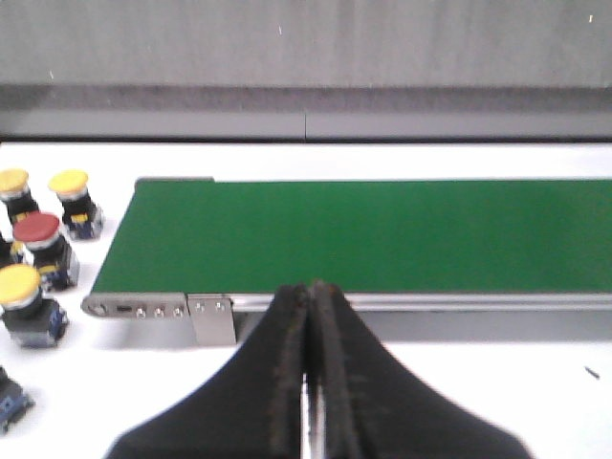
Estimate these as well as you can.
The scene depth at the yellow button at column 20, row 279 is 15 inches.
The estimated depth of the red button at column 39, row 227 from the camera is 16 inches.
